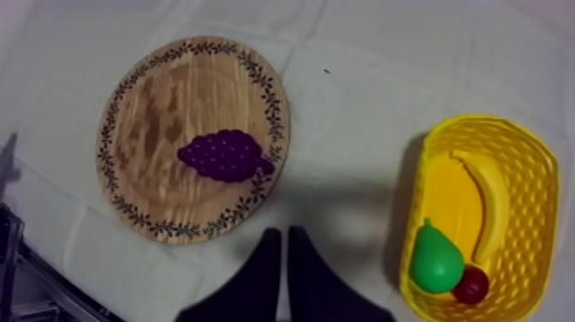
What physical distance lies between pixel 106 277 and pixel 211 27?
40.5 centimetres

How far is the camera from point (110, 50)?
0.48m

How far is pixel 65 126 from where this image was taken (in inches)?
18.23

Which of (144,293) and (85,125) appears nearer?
(144,293)

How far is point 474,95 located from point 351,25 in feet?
0.66

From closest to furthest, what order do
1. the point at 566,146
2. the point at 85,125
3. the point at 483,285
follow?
the point at 483,285
the point at 566,146
the point at 85,125

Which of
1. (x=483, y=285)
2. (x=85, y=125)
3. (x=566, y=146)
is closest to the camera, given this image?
(x=483, y=285)

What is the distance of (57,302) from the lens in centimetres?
40.5

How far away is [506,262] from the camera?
1.111 feet

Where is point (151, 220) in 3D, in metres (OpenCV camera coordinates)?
(-0.193, 0.078, 0.410)

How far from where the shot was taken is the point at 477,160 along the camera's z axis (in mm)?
371

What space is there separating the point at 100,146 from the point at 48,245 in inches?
7.73

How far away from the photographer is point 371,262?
38.0 centimetres

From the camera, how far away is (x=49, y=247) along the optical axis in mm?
423

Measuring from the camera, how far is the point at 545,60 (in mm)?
409

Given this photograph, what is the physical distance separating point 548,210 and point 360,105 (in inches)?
10.60

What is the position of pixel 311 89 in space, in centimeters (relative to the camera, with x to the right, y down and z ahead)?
(2.0, -9.6, 43.1)

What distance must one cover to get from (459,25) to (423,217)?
0.974ft

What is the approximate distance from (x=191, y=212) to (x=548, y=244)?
430 mm

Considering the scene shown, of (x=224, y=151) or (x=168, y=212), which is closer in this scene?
(x=224, y=151)

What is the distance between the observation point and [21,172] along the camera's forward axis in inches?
18.02

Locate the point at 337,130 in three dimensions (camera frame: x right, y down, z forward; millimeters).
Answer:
(51, -40, 416)

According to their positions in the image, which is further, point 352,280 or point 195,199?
point 195,199
